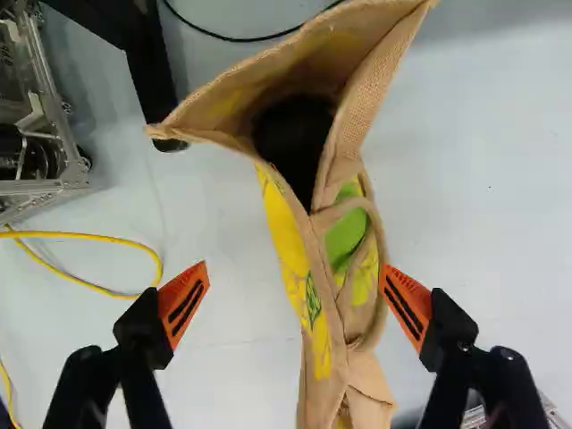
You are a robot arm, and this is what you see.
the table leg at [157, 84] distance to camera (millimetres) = 404
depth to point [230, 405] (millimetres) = 584
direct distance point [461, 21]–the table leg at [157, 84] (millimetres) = 569
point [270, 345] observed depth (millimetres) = 533
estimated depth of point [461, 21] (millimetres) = 362
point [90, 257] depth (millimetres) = 544
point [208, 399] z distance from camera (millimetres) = 590
